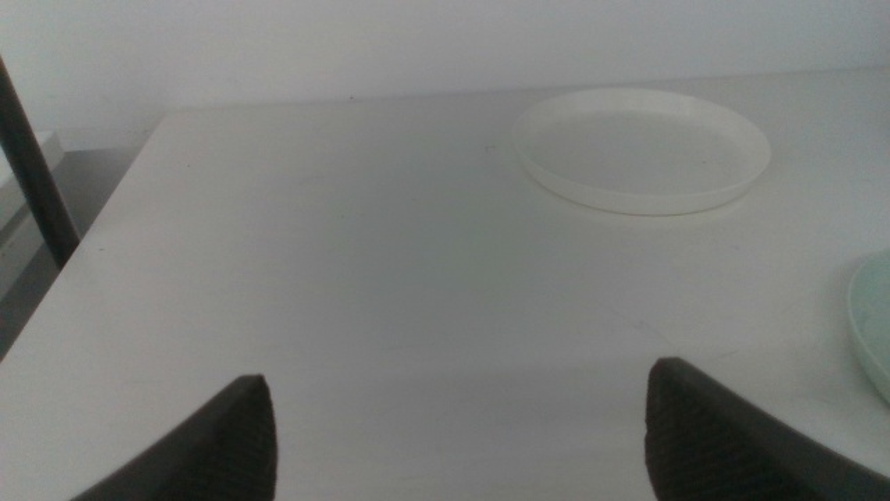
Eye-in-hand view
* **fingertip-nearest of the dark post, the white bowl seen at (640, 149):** dark post
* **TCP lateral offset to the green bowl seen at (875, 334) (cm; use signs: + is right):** +22.0
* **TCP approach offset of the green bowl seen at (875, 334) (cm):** 19.0
